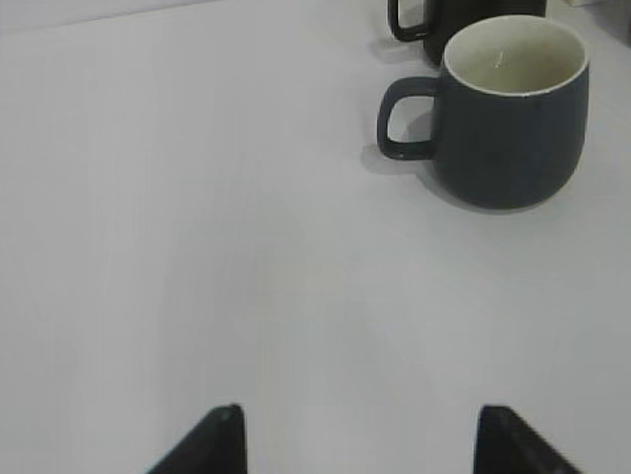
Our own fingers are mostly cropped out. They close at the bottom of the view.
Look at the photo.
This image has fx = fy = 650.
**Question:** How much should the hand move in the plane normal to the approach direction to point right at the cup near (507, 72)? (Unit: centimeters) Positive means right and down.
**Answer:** [+9.6, -5.0]

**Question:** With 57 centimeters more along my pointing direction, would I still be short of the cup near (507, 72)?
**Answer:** no

